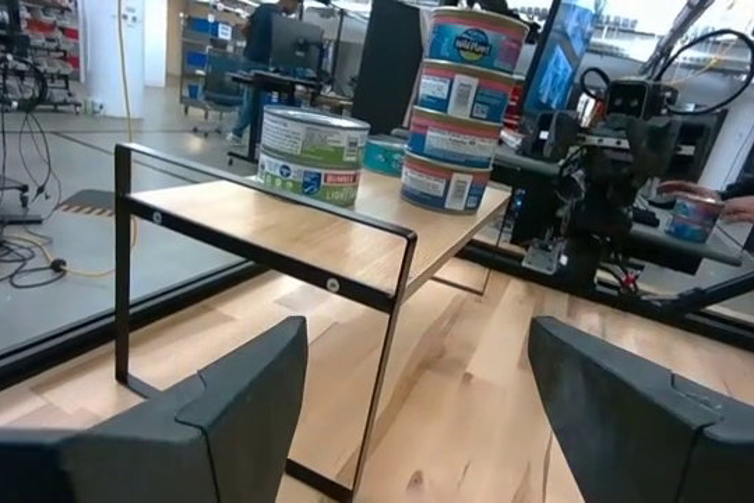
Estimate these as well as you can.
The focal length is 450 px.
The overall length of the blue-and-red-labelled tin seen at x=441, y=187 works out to 74 mm.
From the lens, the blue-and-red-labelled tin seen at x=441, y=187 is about 397 mm away.
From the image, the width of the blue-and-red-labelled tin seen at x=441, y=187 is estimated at 39 mm.
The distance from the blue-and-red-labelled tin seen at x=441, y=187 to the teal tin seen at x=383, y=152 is 156 mm.
